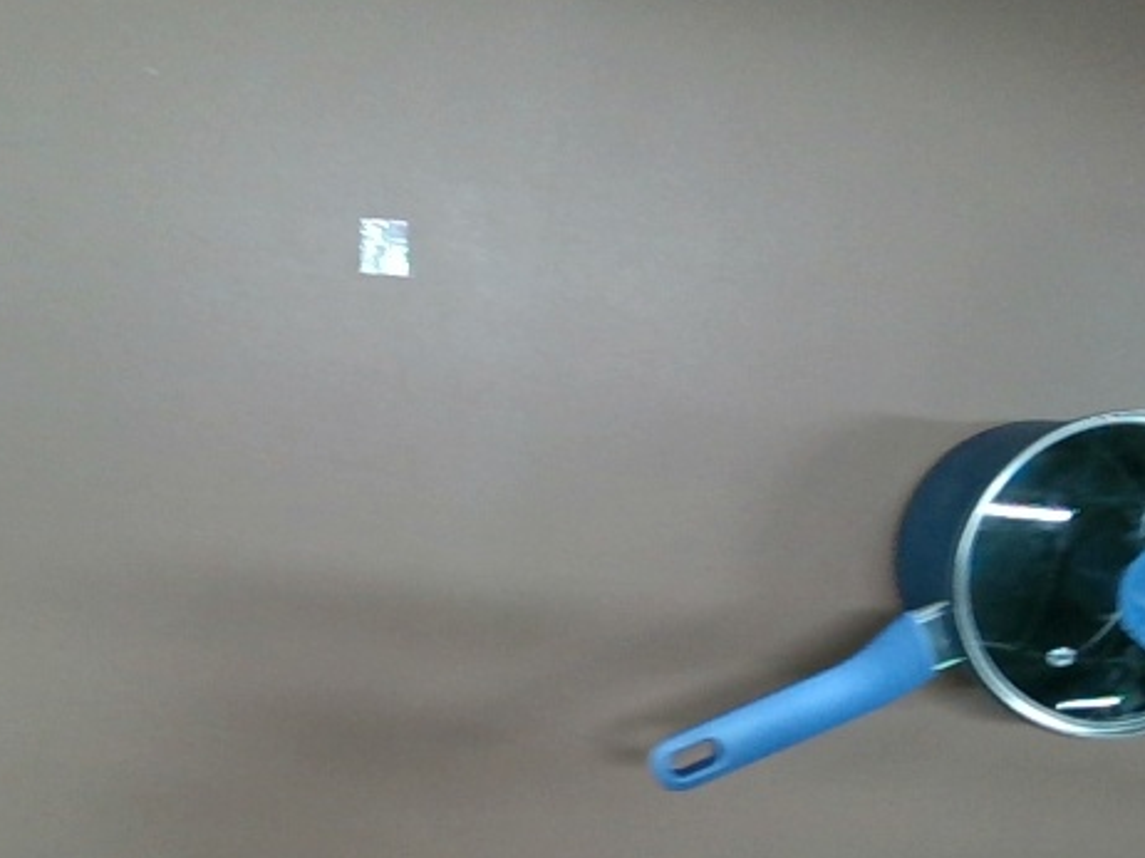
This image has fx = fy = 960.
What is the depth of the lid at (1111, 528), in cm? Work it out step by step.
Actual size ≈ 16.6 cm
Endpoints: (1111, 415), (1111, 735)
Size in the image = 735 − 415 = 320 px
Depth = focal length × actual size / size in the image = 960 × 16.6 / 320 = 49.8 cm
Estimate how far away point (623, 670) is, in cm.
58.7
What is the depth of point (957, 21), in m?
0.537
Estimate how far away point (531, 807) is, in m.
0.597
